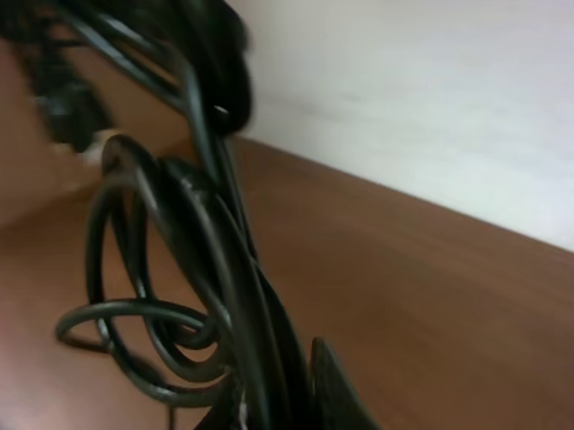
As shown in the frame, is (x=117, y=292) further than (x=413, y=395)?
Yes

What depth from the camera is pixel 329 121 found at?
0.825 metres

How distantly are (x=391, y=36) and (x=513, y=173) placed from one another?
0.967ft

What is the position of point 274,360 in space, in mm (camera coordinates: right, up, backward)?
(-2, -28, -75)

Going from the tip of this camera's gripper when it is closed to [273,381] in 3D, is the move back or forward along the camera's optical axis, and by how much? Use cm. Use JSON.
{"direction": "back", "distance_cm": 2.5}

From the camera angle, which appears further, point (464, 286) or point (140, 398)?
point (464, 286)

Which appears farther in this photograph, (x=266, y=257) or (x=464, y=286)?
(x=266, y=257)

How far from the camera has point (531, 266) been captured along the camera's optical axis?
57.6 cm

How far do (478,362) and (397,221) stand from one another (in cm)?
29.2

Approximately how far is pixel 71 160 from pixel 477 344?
911mm

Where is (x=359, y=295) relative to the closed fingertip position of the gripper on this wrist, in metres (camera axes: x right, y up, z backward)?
(0.106, -0.087, -0.485)

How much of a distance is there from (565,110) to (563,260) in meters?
0.228

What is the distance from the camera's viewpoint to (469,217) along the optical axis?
68.6 cm

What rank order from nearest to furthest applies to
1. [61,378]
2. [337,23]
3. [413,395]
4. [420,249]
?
[413,395]
[61,378]
[420,249]
[337,23]

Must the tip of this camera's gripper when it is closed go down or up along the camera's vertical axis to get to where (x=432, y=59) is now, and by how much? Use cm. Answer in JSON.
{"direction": "up", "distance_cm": 27.8}

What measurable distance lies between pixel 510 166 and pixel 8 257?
929 millimetres

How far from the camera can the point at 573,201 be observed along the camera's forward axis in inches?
21.74

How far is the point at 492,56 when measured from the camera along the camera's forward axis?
533 mm

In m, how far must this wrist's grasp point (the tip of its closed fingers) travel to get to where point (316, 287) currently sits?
0.518

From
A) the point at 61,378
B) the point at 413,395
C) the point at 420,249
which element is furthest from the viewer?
the point at 420,249

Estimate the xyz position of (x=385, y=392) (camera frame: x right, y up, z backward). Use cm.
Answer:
(11.7, -21.1, -45.6)

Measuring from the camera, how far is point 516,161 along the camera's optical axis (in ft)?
1.916

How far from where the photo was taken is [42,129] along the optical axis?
853 millimetres

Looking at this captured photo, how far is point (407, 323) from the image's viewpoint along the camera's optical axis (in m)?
0.530

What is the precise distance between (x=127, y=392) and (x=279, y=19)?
0.707m

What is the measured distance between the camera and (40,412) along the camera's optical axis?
1.638 feet

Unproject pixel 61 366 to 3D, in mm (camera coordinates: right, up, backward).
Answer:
(-316, -213, -552)
